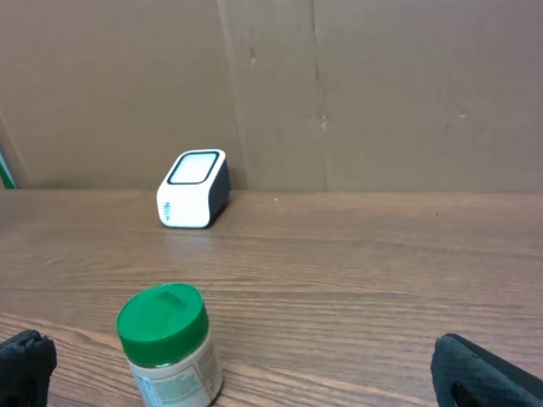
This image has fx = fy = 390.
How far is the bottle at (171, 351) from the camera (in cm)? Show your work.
True span ~ 6.1 cm
Edges: (129, 366), (211, 338)
Span in pixels = sqrt((211 - 129)**2 + (366 - 338)**2) = 87 px
Distance = focal length * true span / span in pixels = 390 * 6.1 / 87 = 27.3 cm
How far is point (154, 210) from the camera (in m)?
0.685
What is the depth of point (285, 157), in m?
0.652
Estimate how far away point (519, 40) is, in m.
0.461
